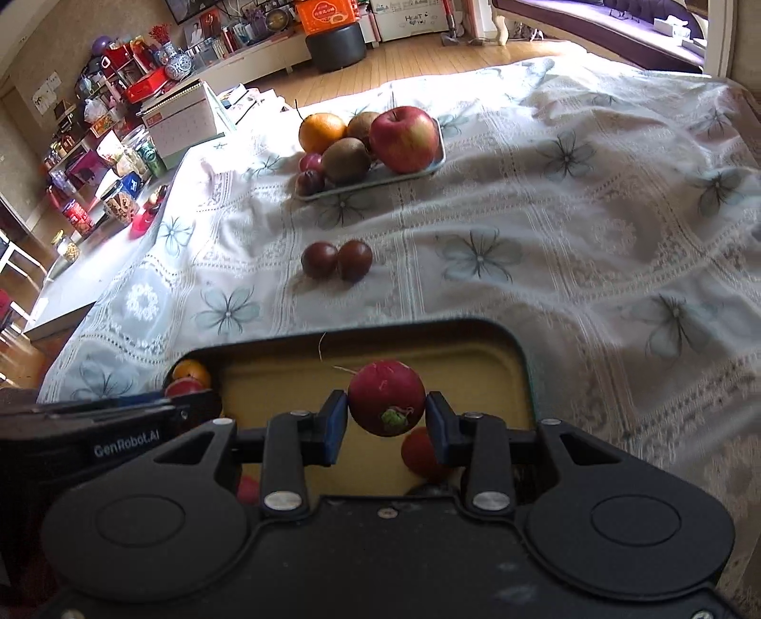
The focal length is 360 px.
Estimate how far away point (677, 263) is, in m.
0.227
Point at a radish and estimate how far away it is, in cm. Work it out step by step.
Pixel: (385, 398)
Edge pixels: (380, 360), (393, 436)
Size in the image = sqrt((393 - 380)^2 + (436 - 360)^2) = 77 px
Actual size: about 3.0 cm
Depth = focal length * actual size / size in the image = 360 * 3.0 / 77 = 14.0 cm
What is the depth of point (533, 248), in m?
0.291
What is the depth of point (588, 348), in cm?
20.6
